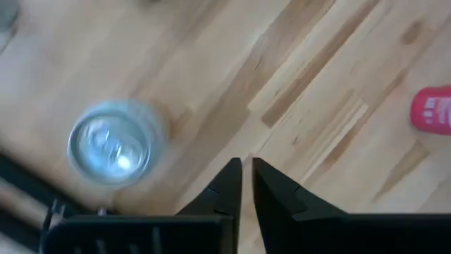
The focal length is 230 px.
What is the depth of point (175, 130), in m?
0.283
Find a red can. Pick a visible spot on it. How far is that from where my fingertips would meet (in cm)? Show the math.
Where the fingertips would meet: pixel (248, 169), depth ≈ 11.0 cm
Red can: pixel (431, 103), depth ≈ 29.2 cm
Forward = object depth - fingertip depth = 29.2 - 11.0 = 18.2 cm
Right of the fingertips ≈ 25.4 cm
Down from the fingertips ≈ -5.3 cm
Distance = √(forward² + right² + down²) = √(18.2² + 25.4² + (-5.3)²) = 31.7 cm
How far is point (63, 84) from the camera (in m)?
0.259
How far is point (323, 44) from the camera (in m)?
0.290
